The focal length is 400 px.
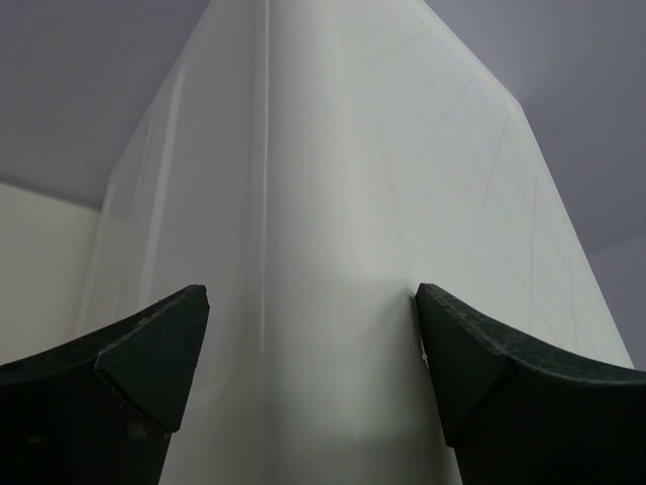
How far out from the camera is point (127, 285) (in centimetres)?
28.0

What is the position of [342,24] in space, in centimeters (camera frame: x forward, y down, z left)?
(19.9, -11.3, -0.9)

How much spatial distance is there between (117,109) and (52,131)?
0.088m

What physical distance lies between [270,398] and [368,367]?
0.101 ft

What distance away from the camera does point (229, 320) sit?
147 mm

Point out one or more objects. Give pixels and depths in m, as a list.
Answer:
- cabinet (333,203): 0.141 m

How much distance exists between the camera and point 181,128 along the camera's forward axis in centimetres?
27.6

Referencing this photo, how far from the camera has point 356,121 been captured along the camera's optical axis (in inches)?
6.70

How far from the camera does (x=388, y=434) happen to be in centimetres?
11.4

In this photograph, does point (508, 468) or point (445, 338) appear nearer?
point (508, 468)

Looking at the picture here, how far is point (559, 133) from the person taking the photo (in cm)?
50.3

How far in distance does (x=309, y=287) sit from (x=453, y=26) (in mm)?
353

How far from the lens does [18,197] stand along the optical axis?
0.491 meters

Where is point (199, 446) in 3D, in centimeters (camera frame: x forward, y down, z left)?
(13.8, 6.9, 4.4)

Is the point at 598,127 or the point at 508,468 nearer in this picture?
the point at 508,468

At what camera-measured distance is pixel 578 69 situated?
42.3cm

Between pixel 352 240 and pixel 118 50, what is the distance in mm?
347

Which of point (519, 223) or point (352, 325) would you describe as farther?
point (519, 223)
